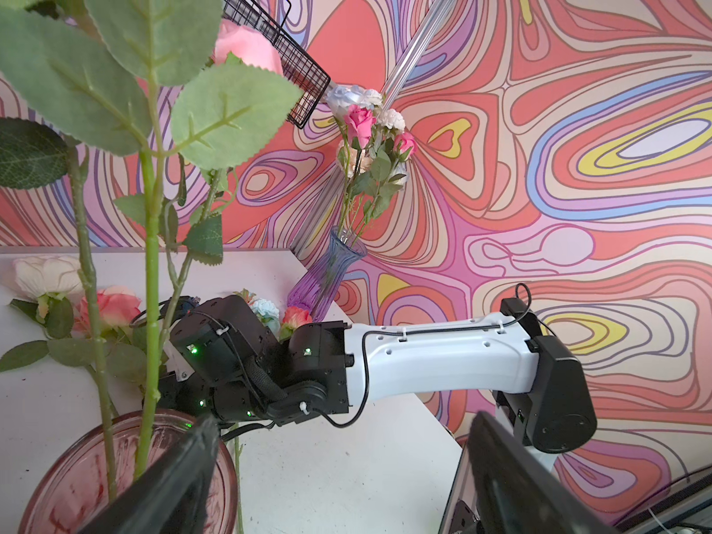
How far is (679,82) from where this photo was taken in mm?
587

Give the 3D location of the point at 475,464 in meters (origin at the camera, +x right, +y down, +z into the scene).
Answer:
(0.036, 0.055, 0.092)

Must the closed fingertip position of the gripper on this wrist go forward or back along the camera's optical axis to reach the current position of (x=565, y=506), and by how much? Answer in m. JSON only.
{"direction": "back", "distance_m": 0.032}

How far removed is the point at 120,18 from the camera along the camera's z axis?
9.4cm

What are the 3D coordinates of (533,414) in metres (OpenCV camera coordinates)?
(0.176, 0.136, 0.308)

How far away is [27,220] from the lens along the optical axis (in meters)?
0.441

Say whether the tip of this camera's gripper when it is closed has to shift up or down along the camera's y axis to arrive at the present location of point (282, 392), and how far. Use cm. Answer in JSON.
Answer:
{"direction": "down", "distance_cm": 6.1}

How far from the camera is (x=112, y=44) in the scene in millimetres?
96

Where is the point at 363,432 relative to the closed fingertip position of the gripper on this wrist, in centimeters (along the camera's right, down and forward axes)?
(1.9, 25.2, 49.2)

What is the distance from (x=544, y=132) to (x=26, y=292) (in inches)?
38.21

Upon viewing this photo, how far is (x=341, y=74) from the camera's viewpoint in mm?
719

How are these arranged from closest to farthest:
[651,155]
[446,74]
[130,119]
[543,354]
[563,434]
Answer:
[130,119], [543,354], [563,434], [651,155], [446,74]

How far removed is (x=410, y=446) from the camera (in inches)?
25.18

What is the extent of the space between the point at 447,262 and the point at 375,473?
0.487 metres

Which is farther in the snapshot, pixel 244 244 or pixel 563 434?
pixel 244 244

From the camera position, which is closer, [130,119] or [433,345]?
[130,119]

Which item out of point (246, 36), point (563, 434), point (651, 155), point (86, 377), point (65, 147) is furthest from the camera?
point (651, 155)

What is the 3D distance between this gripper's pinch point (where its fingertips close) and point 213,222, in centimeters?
13.2

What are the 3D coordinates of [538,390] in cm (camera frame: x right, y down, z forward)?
(17.4, 11.1, 29.8)

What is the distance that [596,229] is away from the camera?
655 millimetres

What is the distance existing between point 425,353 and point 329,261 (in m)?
0.418

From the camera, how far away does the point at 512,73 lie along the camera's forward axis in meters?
0.716

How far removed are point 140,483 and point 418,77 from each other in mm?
958

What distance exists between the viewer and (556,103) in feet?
2.223

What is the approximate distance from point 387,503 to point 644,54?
36.17 inches

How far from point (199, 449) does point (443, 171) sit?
0.820m

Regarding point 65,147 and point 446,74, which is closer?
point 65,147
